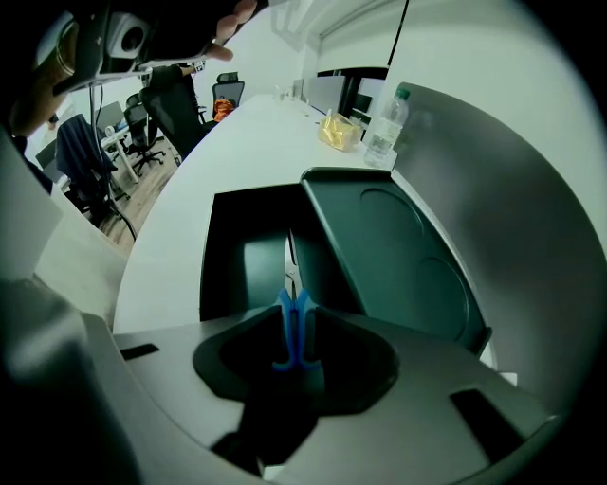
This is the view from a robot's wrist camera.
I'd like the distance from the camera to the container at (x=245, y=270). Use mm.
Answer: 158mm
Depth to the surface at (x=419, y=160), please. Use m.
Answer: 0.27m
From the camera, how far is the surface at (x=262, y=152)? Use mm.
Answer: 334mm
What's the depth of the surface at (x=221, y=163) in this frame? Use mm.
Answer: 288mm
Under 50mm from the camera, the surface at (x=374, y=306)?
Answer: No
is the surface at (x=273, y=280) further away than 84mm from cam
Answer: Yes
